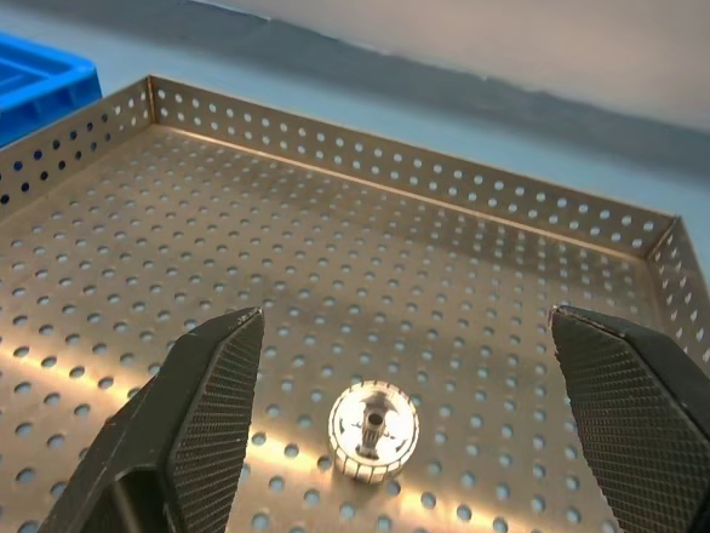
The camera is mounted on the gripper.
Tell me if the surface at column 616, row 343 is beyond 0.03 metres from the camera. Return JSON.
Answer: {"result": true}
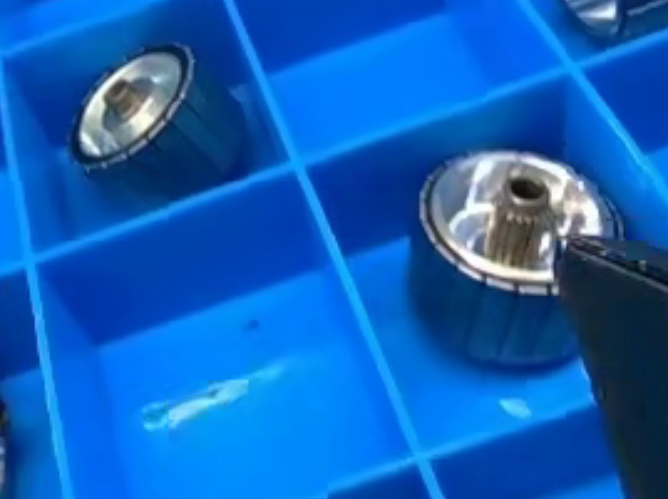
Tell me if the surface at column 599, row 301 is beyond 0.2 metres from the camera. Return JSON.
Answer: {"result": false}
